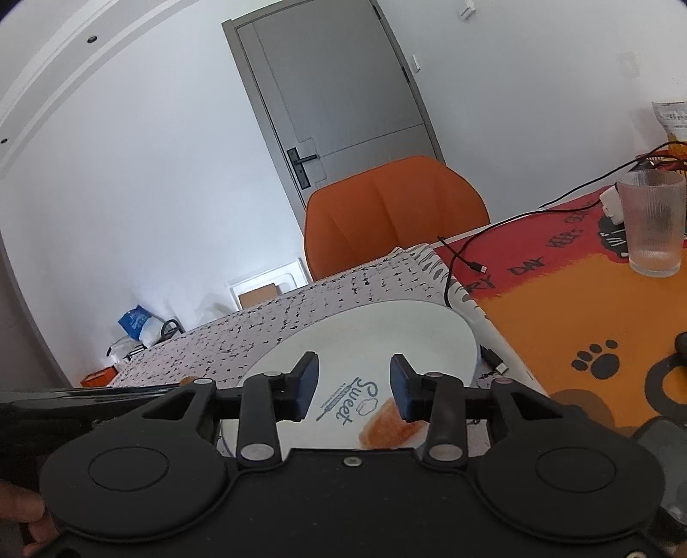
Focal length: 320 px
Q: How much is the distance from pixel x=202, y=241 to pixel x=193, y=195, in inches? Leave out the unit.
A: 11.0
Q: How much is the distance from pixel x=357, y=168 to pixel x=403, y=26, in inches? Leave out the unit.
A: 33.0
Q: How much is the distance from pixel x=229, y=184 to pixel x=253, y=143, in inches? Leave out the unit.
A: 10.6
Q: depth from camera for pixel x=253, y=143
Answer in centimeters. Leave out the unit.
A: 157.9
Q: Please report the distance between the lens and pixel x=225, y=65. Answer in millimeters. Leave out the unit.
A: 1405
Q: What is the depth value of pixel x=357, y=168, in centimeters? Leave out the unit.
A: 165.0
